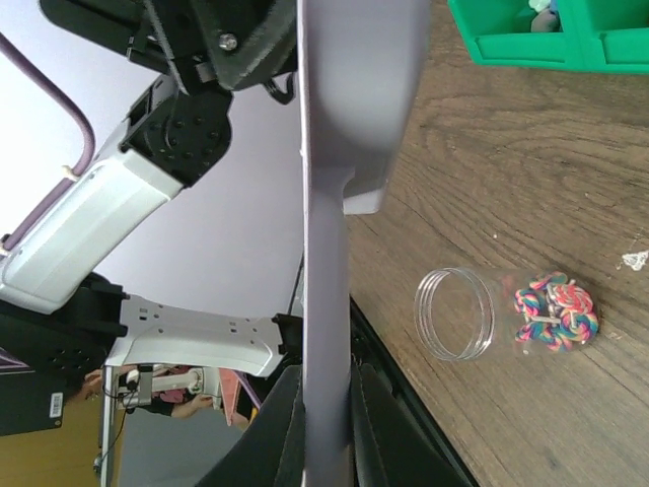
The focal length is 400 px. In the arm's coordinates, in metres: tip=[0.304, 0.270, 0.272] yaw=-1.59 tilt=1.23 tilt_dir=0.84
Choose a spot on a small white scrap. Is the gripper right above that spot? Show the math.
Small white scrap: at (636, 261)
Spot straight below the gripper: right of the picture
Gap right in the picture ≈ -0.060 m
Gap up in the picture ≈ 0.062 m
Picture right, in the arm's axes = (cos(yaw), sin(yaw)) = (cos(-1.59), sin(-1.59)) = (-0.019, -1.000)
Picture up, in the arm's axes = (-sin(yaw), cos(yaw)) = (1.000, -0.019)
Move = gap right × picture right + gap up × picture up = -0.060 × (-0.019, -1.000) + 0.062 × (1.000, -0.019) = (0.063, 0.059) m
Goal = tip + move = (0.304, 0.270) + (0.063, 0.059) = (0.367, 0.329) m
Distance to move = √(0.063² + 0.059²) = 0.086 m
Lined up (within 0.02 m)? 0.086 ≥ 0.02, so no
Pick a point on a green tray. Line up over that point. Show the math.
Green tray: at (604, 36)
Spot straight below the gripper: right of the picture
Gap right in the picture ≈ -0.030 m
Gap up in the picture ≈ 0.198 m
Picture right, in the arm's axes = (cos(yaw), sin(yaw)) = (cos(-1.59), sin(-1.59)) = (-0.019, -1.000)
Picture up, in the arm's axes = (-sin(yaw), cos(yaw)) = (1.000, -0.019)
Move = gap right × picture right + gap up × picture up = -0.030 × (-0.019, -1.000) + 0.198 × (1.000, -0.019) = (0.199, 0.026) m
Goal = tip + move = (0.304, 0.270) + (0.199, 0.026) = (0.503, 0.296) m
Distance to move = √(0.199² + 0.026²) = 0.201 m
Lined up to begin with (within 0.02 m)? 0.201 ≥ 0.02, so no
